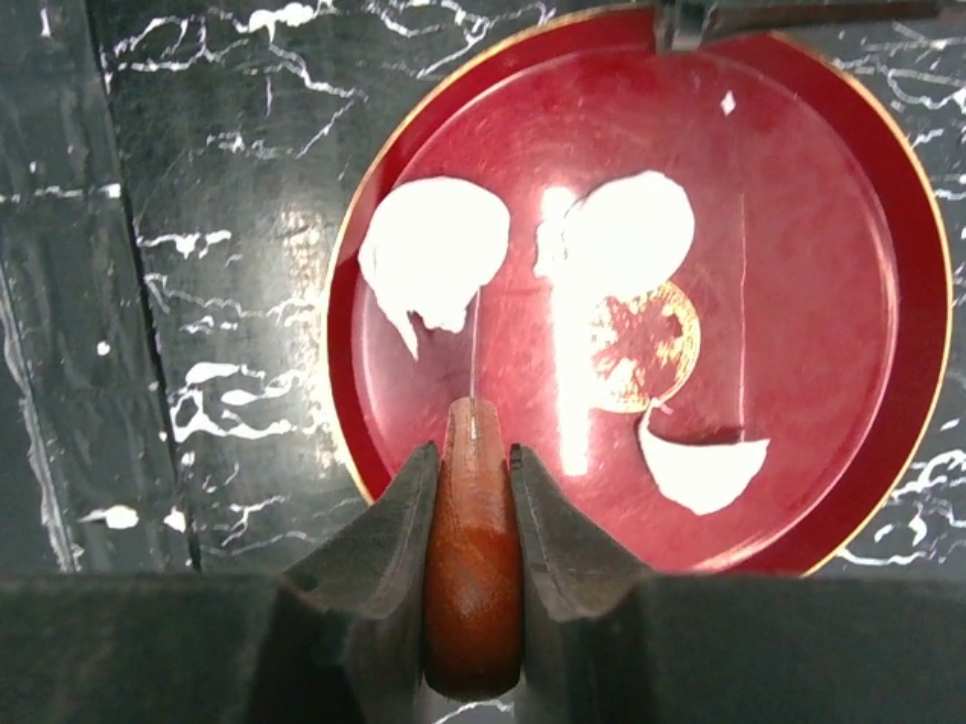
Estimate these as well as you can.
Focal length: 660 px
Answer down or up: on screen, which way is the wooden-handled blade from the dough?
Down
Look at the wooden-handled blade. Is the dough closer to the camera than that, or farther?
Farther
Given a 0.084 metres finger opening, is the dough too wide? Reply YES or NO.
NO
